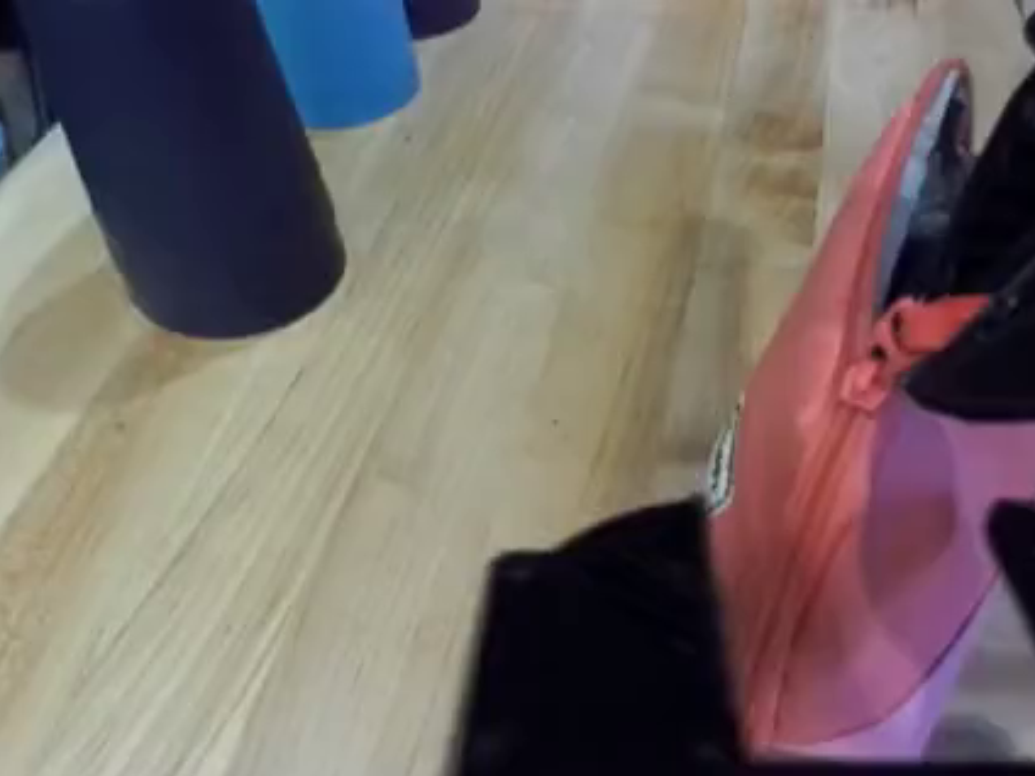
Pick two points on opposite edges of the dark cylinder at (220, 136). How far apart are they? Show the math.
True size ≈ 6.5 cm
Edges: (88, 188), (292, 108)
Apparent size = √((292 - 88)² + (188 - 108)²) = 219 px
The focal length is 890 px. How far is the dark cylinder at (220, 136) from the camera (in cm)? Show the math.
Depth = focal length × true size / apparent size = 890 × 6.5 / 219 = 26.4 cm
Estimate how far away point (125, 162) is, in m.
0.259
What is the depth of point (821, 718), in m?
0.215
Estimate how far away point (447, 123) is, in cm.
39.0
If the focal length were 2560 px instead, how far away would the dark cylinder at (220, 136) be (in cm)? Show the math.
Depth = focal length × true size / apparent size = 2560 × 6.5 / 219 = 76.0 cm
